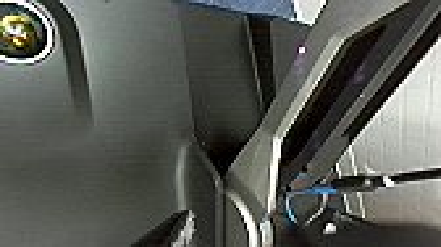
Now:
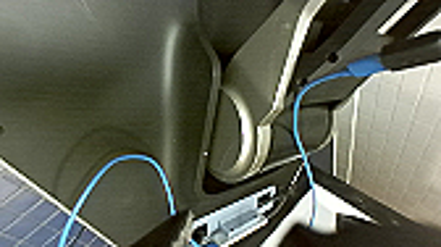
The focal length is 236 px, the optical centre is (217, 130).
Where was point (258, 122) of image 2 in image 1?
[259, 221]
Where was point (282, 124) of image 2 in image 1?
[279, 212]
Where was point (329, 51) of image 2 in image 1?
[301, 164]
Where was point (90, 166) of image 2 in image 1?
out of view
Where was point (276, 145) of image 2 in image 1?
[278, 233]
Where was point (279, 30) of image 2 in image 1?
[260, 149]
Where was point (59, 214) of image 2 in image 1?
out of view
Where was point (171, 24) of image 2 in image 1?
[177, 152]
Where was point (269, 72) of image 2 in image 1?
[259, 181]
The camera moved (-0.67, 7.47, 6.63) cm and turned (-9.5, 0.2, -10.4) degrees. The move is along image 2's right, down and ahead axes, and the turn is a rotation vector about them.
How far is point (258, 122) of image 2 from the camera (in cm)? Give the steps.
Match in image 1: (259, 221)
Lens distortion: small
Corrected for the turn = (259, 221) rotated by (9.5, -0.2, 10.4) degrees = (243, 184)
Parallax in y = 184 - 122 = 62 px
Pixels from centre = 184 - 130 = 54 px
Depth = (focal length * move down - pixels from centre * move ahead) / parallax = (236 * 7.47 - 54 * 6.63) / 62 = (1762.92 - 358.02) / 62 = 1404.9 / 62 = 22.7 cm
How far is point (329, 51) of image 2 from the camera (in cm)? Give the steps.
Match in image 1: (301, 164)
Lens distortion: small
Corrected for the turn = (301, 164) rotated by (9.5, -0.2, 10.4) degrees = (295, 139)
Parallax in y = 139 - 51 = 88 px
Pixels from centre = 139 - 130 = 9 px
Depth = (focal length * move down - pixels from centre * move ahead) / parallax = (236 * 7.47 - 9 * 6.63) / 88 = (1762.92 - 59.67) / 88 = 1703.25 / 88 = 19.4 cm
